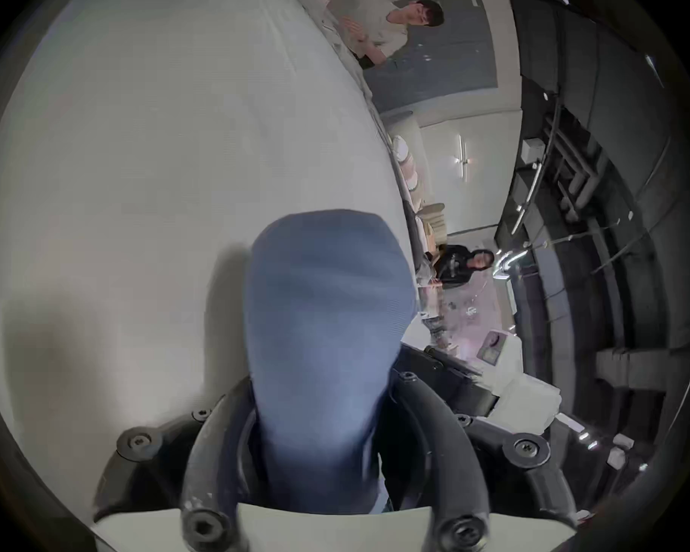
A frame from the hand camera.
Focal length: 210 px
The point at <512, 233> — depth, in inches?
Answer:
164.0 in.
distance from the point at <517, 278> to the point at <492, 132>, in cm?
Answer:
333.3 cm.
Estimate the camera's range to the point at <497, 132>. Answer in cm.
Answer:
240.1 cm.
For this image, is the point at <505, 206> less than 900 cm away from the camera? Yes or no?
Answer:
Yes.
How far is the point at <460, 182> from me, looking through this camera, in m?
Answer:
3.607 m.
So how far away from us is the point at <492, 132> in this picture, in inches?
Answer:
95.5 in.
